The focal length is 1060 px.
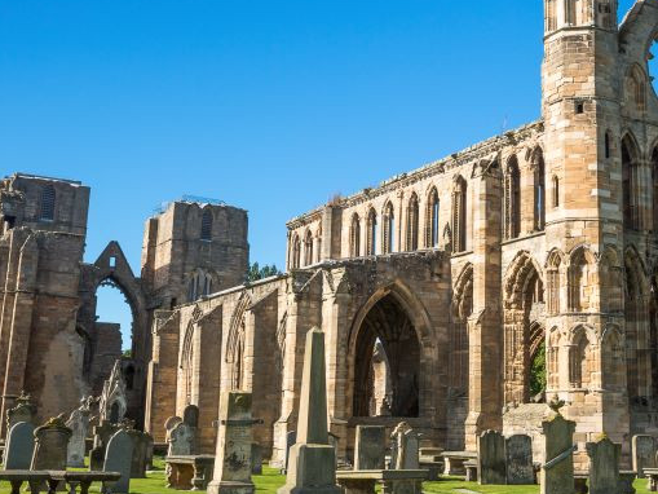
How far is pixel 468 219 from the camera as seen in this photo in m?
39.0

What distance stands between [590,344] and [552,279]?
7.49ft

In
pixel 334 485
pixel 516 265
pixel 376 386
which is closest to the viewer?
pixel 334 485

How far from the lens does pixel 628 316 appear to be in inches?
1299

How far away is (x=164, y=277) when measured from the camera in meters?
65.6

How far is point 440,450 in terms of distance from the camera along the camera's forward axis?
3517cm

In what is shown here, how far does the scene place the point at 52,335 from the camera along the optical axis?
181ft

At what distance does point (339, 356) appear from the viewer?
33.9 meters

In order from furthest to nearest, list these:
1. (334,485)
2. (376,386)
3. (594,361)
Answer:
(376,386) → (594,361) → (334,485)

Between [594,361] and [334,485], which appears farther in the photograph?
[594,361]

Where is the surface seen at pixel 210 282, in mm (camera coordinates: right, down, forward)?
(-7065, 2108, 65050)

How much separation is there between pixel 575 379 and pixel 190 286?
38.0 metres

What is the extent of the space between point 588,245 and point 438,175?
12.4 metres

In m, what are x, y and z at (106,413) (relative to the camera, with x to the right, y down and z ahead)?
(-8.69, 6.53, 43.47)

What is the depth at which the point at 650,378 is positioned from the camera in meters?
33.9

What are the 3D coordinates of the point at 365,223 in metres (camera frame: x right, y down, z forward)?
(1.68, -1.10, 48.63)

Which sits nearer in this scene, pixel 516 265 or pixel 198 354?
pixel 516 265

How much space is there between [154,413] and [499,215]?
18.2m

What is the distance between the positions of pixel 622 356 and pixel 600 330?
102cm

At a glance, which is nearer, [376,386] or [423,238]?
[423,238]

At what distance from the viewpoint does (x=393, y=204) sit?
151 ft

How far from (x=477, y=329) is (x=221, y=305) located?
12.5 metres

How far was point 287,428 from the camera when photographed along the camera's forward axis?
32722 millimetres
